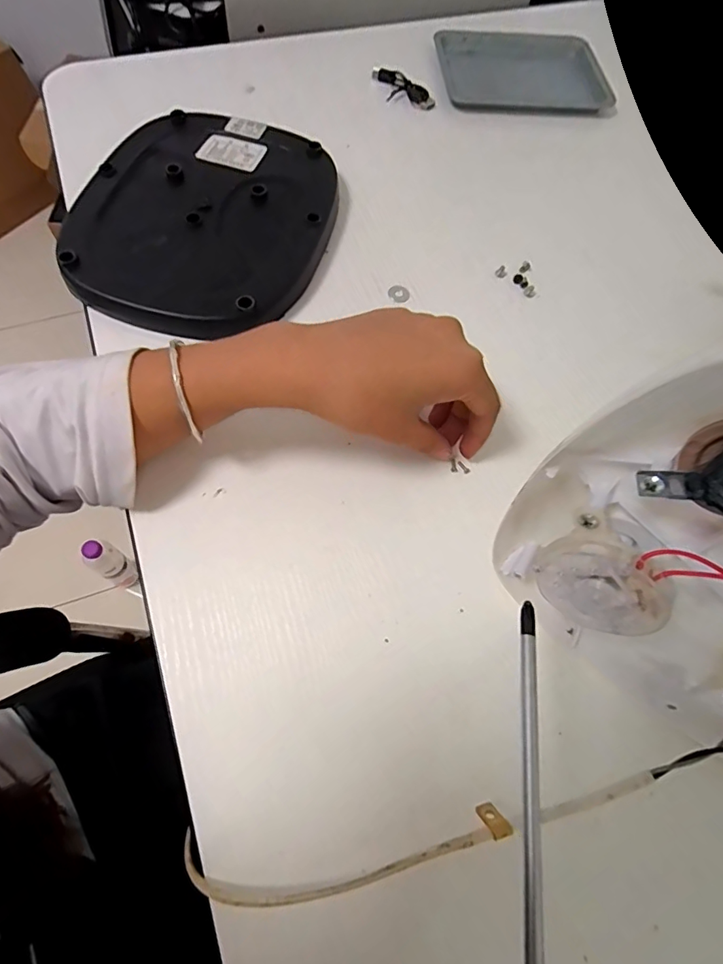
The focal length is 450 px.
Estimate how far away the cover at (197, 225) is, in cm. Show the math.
Edges: (62, 225), (335, 225)
Actual span ≈ 21.1 cm
Apparent span = 335 - 62 = 273 px
Distance from the camera = focal length * actual span / apparent span = 450 * 21.1 / 273 = 34.8 cm
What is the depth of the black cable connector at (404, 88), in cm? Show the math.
Edges: (373, 69), (434, 106)
Actual span ≈ 7.0 cm
Apparent span = sqrt((434 - 373)^2 + (106 - 69)^2) = 71 px
Distance from the camera = focal length * actual span / apparent span = 450 * 7.0 / 71 = 44.4 cm
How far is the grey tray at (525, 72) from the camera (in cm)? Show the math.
Edges: (439, 67), (605, 74)
Actual span ≈ 17.2 cm
Apparent span = sqrt((605 - 439)^2 + (74 - 67)^2) = 166 px
Distance from the camera = focal length * actual span / apparent span = 450 * 17.2 / 166 = 46.6 cm
